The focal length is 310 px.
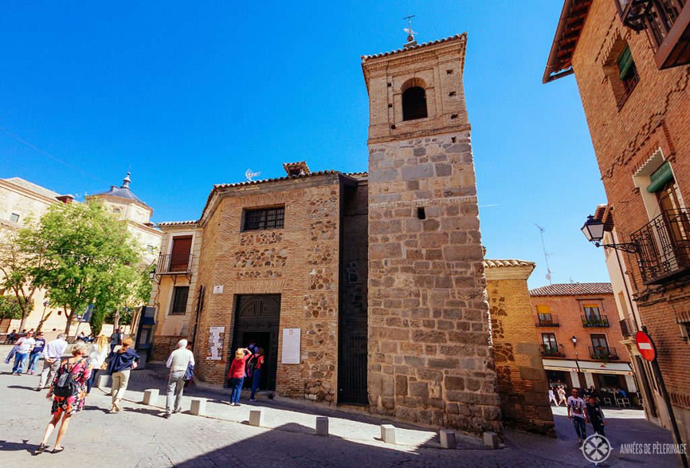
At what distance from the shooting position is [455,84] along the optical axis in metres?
9.27

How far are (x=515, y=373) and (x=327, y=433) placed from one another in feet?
19.0

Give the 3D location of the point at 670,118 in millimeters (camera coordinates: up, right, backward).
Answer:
(2333, 6584, -6363)

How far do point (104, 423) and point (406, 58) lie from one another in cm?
1173

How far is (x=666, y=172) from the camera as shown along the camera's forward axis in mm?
6688

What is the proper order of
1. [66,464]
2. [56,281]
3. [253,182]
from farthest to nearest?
[56,281], [253,182], [66,464]

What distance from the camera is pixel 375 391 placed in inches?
294

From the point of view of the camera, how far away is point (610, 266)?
16750mm

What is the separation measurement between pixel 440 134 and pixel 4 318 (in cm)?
3542

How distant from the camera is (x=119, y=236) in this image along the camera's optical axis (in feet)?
70.0

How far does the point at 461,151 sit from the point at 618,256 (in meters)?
11.3

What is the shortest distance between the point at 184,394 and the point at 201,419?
287cm

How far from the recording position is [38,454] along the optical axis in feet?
13.4

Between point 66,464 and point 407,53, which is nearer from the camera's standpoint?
point 66,464

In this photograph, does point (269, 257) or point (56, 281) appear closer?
point (269, 257)

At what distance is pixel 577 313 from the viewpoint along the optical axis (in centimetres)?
2484

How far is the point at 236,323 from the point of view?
997cm

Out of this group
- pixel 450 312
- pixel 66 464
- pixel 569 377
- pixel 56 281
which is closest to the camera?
pixel 66 464

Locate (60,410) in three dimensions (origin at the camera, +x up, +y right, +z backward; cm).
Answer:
(-246, -395, -437)

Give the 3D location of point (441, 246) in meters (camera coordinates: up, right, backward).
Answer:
(-0.31, 2.44, -7.93)

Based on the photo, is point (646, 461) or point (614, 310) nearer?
point (646, 461)

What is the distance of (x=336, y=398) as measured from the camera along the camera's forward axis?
8367 mm

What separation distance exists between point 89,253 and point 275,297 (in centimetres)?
1676
